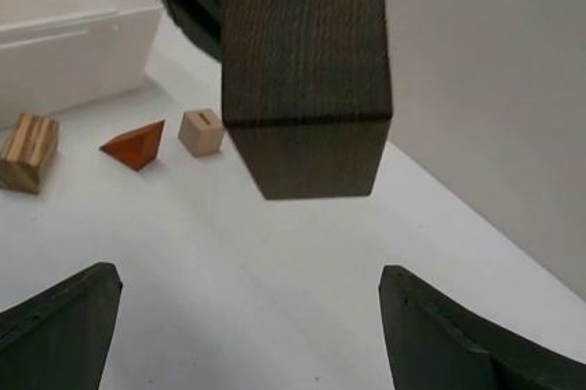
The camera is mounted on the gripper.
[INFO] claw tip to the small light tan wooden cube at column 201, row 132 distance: 35.1 centimeters
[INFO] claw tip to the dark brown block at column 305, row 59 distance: 7.2 centimeters
